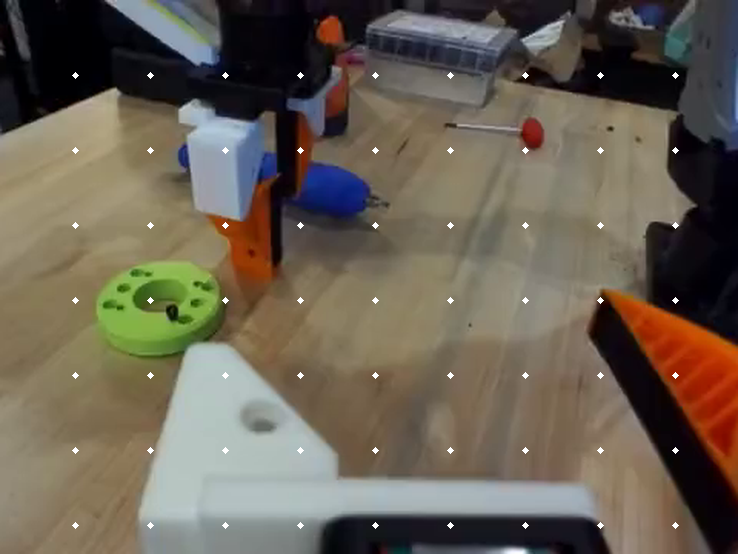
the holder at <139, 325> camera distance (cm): 37
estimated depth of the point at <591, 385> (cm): 40
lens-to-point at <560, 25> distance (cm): 158
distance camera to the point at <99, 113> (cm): 69
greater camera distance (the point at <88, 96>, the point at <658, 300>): point at <88, 96>
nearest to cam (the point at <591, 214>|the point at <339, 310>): point at <339, 310>
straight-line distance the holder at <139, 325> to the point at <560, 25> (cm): 157
